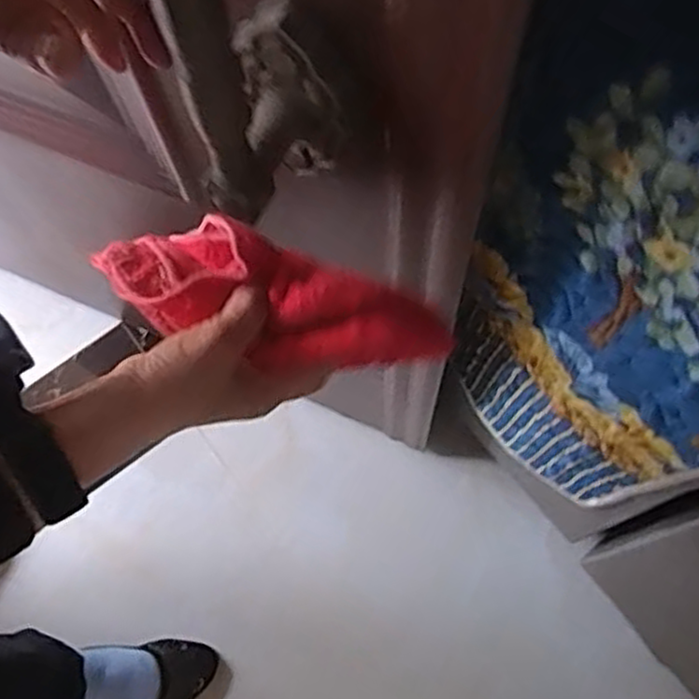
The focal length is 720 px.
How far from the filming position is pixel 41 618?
97.6 centimetres

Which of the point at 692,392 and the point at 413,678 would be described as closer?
the point at 692,392

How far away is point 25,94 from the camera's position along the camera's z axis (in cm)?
57.5

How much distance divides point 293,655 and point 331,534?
168 mm

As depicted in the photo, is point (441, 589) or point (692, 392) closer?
point (692, 392)

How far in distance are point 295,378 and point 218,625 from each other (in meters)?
0.710

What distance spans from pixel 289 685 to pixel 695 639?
521mm

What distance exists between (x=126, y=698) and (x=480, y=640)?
0.459 meters

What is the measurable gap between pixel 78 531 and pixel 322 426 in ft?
1.236

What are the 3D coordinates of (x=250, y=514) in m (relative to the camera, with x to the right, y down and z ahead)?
(-0.143, 0.240, 1.052)

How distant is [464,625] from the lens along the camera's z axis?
983 mm

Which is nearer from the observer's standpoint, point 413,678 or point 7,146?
point 7,146

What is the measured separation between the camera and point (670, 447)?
1.660 feet

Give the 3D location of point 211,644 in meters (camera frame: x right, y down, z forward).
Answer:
(-0.189, 0.404, 0.992)

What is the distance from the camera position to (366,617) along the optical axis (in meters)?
1.005

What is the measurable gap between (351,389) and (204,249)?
23.43 inches

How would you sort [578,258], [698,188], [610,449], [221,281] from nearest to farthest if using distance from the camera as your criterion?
[698,188] → [221,281] → [578,258] → [610,449]

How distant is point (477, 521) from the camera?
1.001 metres

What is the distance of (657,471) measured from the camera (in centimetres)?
56.1

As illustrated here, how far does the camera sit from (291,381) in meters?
0.418

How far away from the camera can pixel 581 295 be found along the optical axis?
0.488m

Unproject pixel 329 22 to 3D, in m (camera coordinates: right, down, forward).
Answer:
(-0.010, -0.164, 0.364)

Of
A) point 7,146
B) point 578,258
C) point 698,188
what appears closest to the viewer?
point 698,188
